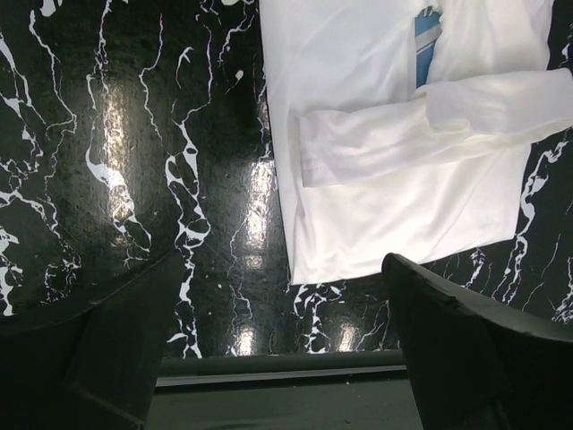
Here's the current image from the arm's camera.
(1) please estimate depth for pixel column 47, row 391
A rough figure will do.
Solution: Its depth is about 68 mm.
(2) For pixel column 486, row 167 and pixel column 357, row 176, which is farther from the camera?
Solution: pixel column 486, row 167
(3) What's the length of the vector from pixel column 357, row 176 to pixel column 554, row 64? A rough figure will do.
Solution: Roughly 212 mm in a straight line.
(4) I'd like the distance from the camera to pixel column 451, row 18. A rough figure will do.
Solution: I'd estimate 253 mm.
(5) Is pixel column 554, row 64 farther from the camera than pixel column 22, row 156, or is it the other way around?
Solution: That's pixel column 554, row 64.
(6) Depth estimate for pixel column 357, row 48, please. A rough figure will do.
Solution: Looks like 254 mm.
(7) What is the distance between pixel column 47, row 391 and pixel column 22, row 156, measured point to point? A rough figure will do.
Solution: Somewhere around 234 mm.
